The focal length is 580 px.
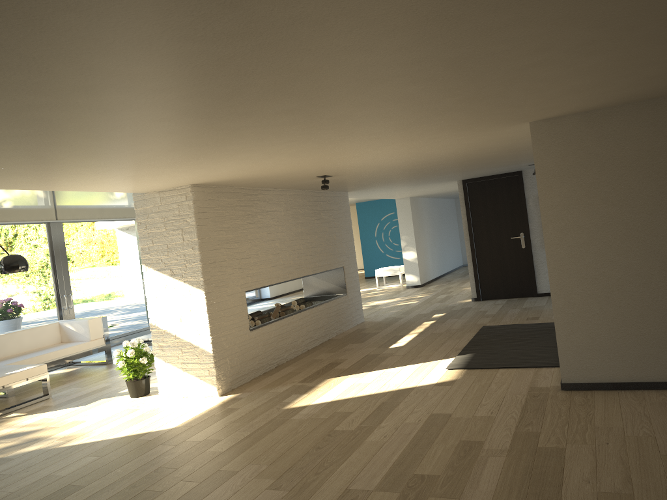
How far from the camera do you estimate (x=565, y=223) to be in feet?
13.4

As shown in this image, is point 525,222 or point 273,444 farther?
point 525,222

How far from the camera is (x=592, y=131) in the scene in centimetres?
399

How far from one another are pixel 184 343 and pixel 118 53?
4.00m

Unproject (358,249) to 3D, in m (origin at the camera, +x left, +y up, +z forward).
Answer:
(-0.90, -0.26, 20.74)

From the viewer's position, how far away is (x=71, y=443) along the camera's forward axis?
4439 millimetres

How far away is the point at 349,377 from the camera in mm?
5370

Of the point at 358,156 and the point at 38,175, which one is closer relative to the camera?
the point at 38,175

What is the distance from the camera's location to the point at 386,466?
3.23m

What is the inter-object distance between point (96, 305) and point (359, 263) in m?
12.4

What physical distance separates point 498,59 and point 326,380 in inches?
145

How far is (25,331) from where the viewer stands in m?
7.28

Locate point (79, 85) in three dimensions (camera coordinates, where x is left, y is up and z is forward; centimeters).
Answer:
(89, 55, 202)

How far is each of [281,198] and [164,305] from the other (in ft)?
6.45

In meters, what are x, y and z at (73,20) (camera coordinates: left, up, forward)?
(0.67, 0.57, 1.49)

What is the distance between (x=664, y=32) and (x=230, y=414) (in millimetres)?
3888

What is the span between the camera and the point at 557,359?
4.99 metres

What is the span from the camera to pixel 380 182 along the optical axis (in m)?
7.69

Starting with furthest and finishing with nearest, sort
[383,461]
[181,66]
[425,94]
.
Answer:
[383,461] > [425,94] > [181,66]

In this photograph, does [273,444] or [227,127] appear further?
[273,444]

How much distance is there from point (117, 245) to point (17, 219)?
1931mm

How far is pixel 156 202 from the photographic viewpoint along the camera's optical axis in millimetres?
5410

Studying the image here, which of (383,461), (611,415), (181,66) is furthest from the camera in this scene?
(611,415)
